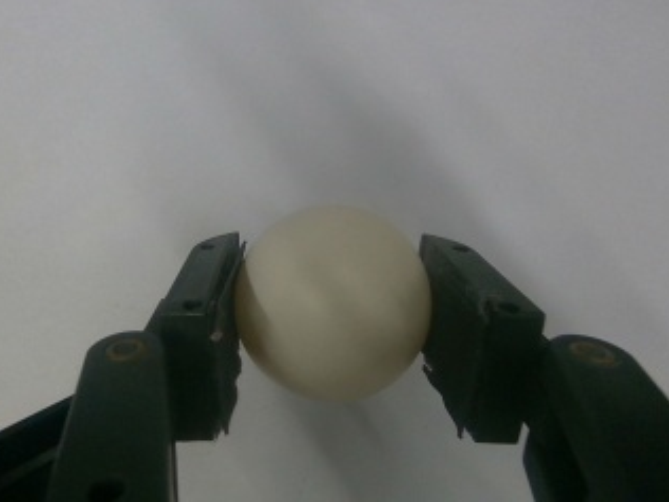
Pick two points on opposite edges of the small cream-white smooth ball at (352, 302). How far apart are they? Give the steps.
Actual size ≈ 3.4 cm
Edge pixels: (236, 302), (430, 302)
Apparent size = 430 - 236 = 194 px
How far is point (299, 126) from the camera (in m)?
0.168
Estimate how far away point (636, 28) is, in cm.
18.4
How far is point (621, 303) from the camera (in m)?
0.168
